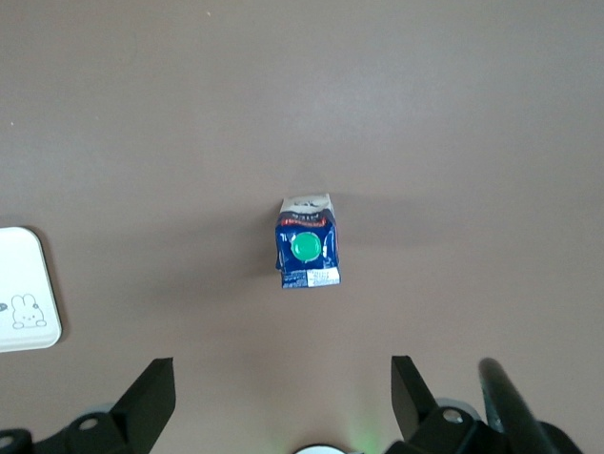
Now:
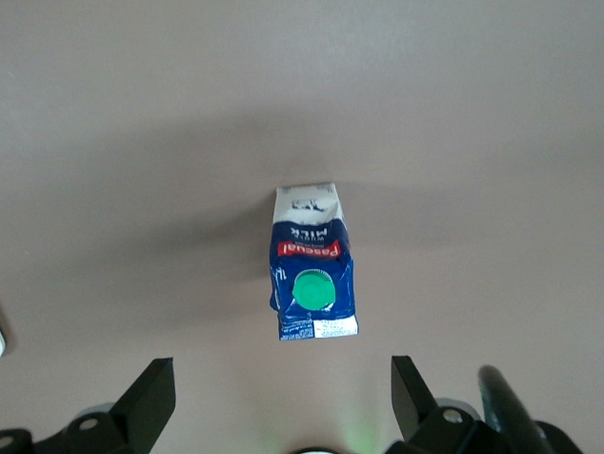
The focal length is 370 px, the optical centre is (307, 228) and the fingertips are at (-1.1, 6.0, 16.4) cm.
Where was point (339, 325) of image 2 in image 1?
[326, 275]
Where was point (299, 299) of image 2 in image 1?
[296, 253]
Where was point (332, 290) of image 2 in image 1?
[320, 245]
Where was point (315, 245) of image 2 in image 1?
[309, 221]
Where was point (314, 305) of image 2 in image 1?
[307, 256]
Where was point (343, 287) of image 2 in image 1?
[328, 245]
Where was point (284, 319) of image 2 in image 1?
[285, 270]
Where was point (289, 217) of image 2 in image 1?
[291, 209]
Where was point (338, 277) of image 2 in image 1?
[324, 236]
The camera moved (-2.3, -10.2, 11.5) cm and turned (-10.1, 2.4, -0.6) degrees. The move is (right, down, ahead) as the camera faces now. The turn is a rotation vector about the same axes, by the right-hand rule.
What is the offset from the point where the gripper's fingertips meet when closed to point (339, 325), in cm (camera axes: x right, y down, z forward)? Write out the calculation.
Same point in image 1: (326, 275)
Lens distortion: small
With the camera's turn undone = (326, 275) rotated by (10.1, -2.4, 0.6) degrees = (310, 210)
Parallax in y = 210 - 325 = -115 px
Pixels from centre = 210 - 228 = -18 px
Depth = (focal length * move down - pixels from centre * move ahead) / parallax = (370 * (-10.2) - (-18) * 11.5) / (-115) = (-3774 - (-207)) / (-115) = -3567 / (-115) = 31.0 cm
Right of the camera = (x - centre x) * depth / focal length = (339 - 307) * 31.0 / 370 = 2.7 cm
Down from the camera = (y - centre y) * depth / focal length = (325 - 228) * 31.0 / 370 = 8.1 cm
From the fingertips = (right, down, depth) - fingertips = (2.7, 8.1, 31.0) - (-1.1, 6.0, 16.4) = (3.8, 2.1, 14.6) cm
Would the fingertips close on that exact spot? no
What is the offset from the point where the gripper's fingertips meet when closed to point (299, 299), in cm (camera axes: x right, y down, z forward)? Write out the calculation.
Same point in image 1: (296, 253)
Lens distortion: small
With the camera's turn undone = (296, 253) rotated by (10.1, -2.4, 0.6) degrees = (280, 187)
Parallax in y = 187 - 299 = -112 px
Pixels from centre = 187 - 228 = -41 px
Depth = (focal length * move down - pixels from centre * move ahead) / parallax = (370 * (-10.2) - (-41) * 11.5) / (-112) = (-3774 - (-471.5)) / (-112) = -3302.5 / (-112) = 29.5 cm
Right of the camera = (x - centre x) * depth / focal length = (299 - 307) * 29.5 / 370 = -0.6 cm
Down from the camera = (y - centre y) * depth / focal length = (299 - 228) * 29.5 / 370 = 5.7 cm
From the fingertips = (right, down, depth) - fingertips = (-0.6, 5.7, 29.5) - (-1.1, 6.0, 16.4) = (0.5, -0.3, 13.1) cm
Would the fingertips close on that exact spot? no
